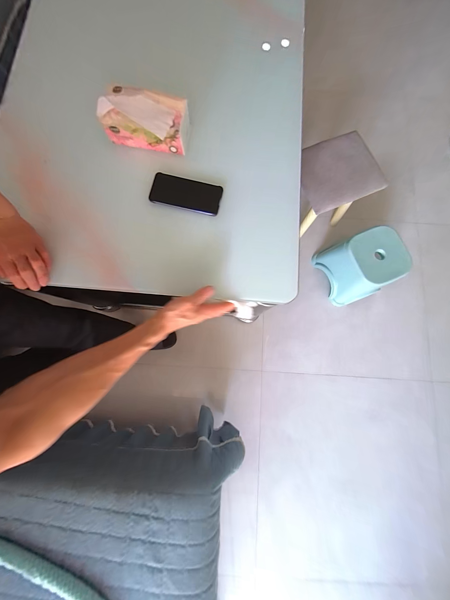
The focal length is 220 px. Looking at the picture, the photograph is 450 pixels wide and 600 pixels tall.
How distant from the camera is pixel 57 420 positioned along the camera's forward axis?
0.29m

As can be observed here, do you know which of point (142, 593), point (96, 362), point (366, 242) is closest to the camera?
point (96, 362)

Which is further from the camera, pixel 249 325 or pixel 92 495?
pixel 249 325

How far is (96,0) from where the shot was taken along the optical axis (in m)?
0.88

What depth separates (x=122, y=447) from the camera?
712mm

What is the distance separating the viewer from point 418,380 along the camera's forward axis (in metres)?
1.01

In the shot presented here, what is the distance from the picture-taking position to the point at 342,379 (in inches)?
39.57

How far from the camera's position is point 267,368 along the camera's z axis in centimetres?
103.2

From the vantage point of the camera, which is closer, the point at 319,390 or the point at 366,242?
the point at 366,242

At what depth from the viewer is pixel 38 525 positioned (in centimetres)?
52.5

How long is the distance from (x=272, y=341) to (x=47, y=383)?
2.966ft

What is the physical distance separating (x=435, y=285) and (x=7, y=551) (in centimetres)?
182.0

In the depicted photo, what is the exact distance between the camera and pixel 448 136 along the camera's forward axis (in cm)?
136.6

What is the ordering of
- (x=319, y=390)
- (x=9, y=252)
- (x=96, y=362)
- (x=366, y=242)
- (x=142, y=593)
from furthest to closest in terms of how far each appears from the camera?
(x=319, y=390)
(x=366, y=242)
(x=142, y=593)
(x=9, y=252)
(x=96, y=362)

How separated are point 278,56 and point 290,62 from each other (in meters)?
0.05

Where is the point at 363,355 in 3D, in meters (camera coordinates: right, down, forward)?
(0.635, 0.253, 1.016)

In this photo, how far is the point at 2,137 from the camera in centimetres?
58.5

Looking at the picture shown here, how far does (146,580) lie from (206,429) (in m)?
0.35

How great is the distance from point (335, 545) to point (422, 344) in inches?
37.36

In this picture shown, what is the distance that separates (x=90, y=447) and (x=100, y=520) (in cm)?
21.9

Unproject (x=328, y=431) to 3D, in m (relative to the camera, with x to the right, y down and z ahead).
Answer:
(0.456, 0.576, 0.971)

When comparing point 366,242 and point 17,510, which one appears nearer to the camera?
point 17,510

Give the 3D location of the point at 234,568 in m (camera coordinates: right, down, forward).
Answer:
(0.041, 1.106, 0.912)
